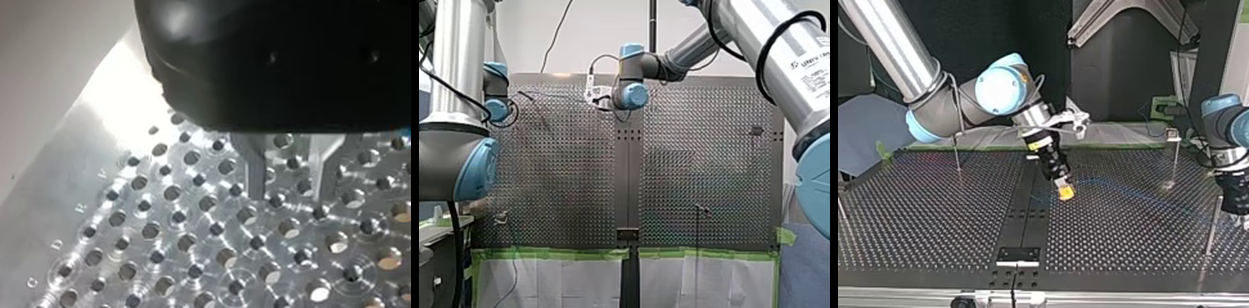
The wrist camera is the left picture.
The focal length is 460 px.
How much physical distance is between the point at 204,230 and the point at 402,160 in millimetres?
88

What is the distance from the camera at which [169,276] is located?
0.195 metres

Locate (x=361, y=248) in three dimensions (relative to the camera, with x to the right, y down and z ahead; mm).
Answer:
(59, 36, 171)

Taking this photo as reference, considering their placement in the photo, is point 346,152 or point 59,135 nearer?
point 346,152

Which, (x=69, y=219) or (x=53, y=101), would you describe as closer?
(x=69, y=219)

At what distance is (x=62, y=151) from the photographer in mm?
262

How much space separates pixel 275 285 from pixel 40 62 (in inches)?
8.80

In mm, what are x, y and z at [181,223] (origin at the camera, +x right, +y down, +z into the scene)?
(-11, 31, 208)

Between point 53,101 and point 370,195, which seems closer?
point 370,195

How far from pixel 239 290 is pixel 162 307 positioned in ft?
0.109

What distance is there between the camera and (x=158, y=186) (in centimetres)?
22.4

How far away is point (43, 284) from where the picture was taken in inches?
8.52

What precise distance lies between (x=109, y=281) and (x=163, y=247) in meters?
0.027

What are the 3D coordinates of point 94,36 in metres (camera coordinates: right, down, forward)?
(-0.071, -0.076, 0.314)

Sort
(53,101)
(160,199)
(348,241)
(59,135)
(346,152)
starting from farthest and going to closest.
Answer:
1. (53,101)
2. (59,135)
3. (160,199)
4. (346,152)
5. (348,241)

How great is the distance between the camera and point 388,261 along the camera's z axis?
6.51 inches

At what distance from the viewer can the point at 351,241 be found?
174 millimetres

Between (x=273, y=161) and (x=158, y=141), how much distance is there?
0.063 m

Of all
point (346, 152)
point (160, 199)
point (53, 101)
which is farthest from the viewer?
point (53, 101)

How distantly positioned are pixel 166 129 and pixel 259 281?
98 mm

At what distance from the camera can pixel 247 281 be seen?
0.181 metres

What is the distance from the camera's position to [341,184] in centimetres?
18.9

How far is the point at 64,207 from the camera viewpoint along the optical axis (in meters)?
0.238
